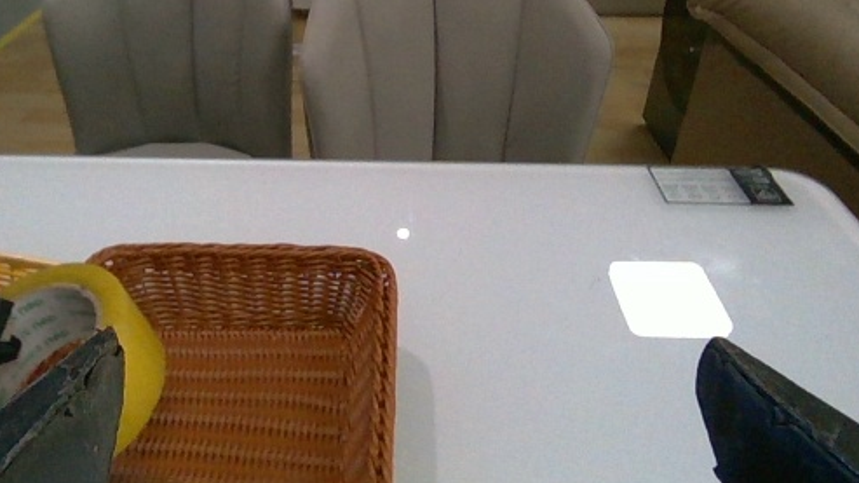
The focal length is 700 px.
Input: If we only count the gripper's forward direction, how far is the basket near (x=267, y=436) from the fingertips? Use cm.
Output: 25.1
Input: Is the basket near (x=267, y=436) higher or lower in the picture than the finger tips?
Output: lower
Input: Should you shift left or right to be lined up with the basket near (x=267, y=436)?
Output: left
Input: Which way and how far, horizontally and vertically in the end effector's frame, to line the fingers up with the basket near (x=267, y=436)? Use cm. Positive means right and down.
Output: (-6.8, 30.5)
